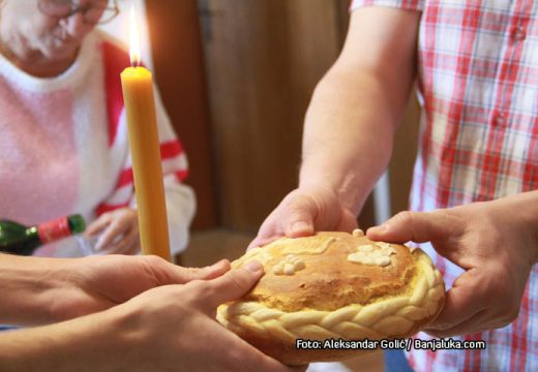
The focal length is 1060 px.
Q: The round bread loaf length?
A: around 21.0 centimeters
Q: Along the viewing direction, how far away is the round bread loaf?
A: Around 97.8 centimeters.
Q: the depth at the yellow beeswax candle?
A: 85.4 centimeters.
